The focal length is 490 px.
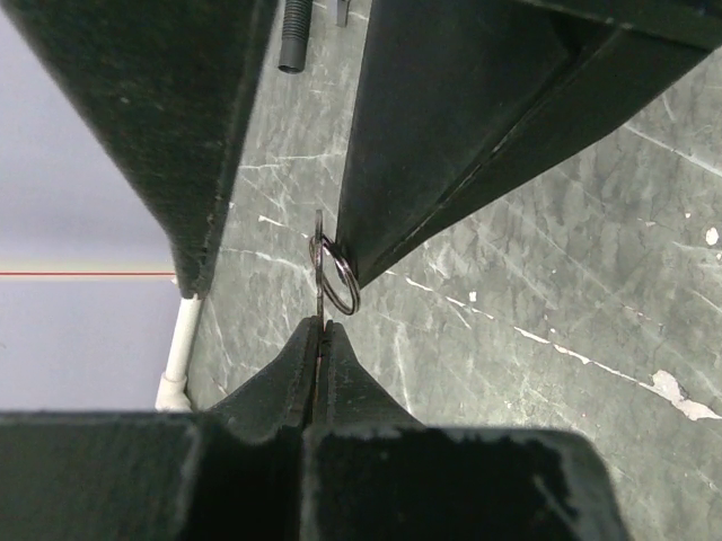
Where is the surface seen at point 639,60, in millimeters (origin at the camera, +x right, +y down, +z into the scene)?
(36, -28, 65)

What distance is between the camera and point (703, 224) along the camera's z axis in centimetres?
25.0

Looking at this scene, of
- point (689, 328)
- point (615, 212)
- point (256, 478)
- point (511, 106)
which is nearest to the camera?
point (256, 478)

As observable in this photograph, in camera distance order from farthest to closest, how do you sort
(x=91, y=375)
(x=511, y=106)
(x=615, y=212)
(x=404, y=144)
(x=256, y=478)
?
(x=91, y=375), (x=615, y=212), (x=404, y=144), (x=511, y=106), (x=256, y=478)

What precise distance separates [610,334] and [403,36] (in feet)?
0.800

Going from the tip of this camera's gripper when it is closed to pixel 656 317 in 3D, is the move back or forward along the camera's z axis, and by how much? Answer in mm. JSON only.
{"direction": "forward", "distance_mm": 115}

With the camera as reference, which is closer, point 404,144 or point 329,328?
point 404,144

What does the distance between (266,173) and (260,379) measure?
0.470 m

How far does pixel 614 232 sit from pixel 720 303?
62 millimetres

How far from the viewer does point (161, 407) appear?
0.655 meters

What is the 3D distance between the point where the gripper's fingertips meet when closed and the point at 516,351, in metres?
0.208

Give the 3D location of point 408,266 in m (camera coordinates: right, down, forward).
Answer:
(0.037, -0.003, 0.388)

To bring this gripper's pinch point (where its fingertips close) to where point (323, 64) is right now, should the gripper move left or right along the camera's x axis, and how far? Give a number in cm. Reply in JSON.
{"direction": "left", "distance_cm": 2.6}

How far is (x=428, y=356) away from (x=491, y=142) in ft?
1.016

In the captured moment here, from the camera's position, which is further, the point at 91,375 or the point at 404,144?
the point at 91,375

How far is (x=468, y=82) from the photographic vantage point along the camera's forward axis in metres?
0.078

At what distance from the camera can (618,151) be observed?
11.00 inches

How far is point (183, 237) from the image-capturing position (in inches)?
3.15

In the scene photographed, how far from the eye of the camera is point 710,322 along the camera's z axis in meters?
0.247

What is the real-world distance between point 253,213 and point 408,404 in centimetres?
29.0

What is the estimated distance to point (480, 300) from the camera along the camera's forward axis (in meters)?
0.342

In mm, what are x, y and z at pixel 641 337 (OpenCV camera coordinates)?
(153, 37, 269)

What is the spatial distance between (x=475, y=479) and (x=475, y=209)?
0.069m

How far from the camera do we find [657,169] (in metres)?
0.266

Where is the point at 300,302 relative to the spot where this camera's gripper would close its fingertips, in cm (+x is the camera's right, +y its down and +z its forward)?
(-5.0, 1.4, 33.8)

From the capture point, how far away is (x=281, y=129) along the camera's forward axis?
51.9 cm
